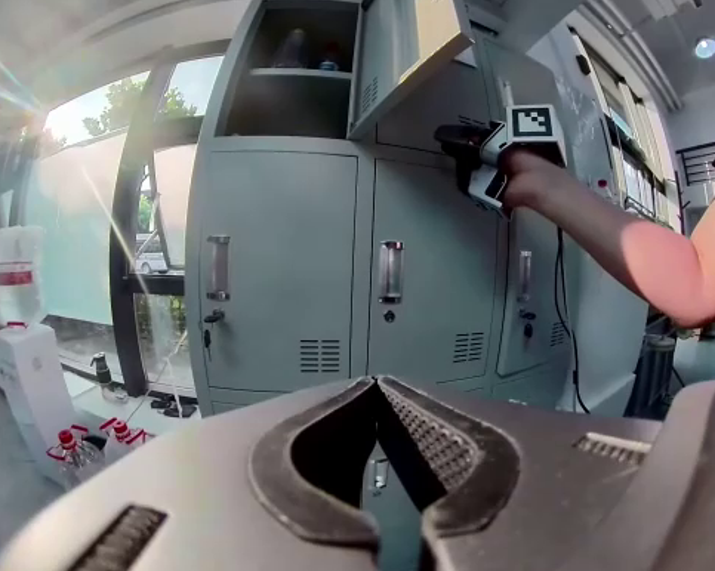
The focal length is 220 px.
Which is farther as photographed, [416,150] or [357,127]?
[416,150]

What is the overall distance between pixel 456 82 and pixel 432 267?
423 mm

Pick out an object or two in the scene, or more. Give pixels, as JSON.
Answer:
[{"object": "open door", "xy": [410, 28]}]

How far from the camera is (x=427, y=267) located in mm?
389

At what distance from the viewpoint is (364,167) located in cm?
35.4

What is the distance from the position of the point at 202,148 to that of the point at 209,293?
256 mm

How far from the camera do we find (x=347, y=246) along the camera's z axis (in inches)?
14.39

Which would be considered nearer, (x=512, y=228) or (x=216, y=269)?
(x=216, y=269)

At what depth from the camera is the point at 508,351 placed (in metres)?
0.425

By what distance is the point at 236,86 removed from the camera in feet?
1.060

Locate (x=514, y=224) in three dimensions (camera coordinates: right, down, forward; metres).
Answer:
(0.331, -0.127, 0.400)

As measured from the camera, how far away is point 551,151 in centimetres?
20.0

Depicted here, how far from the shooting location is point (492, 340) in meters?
0.429

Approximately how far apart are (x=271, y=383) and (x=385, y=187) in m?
0.401

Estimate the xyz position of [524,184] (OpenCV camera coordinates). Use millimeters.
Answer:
(212, -127, 225)

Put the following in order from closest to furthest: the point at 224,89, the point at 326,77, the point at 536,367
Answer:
the point at 224,89
the point at 326,77
the point at 536,367

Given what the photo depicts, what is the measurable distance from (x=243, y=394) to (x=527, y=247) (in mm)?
645

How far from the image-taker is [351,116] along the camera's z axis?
1.100ft
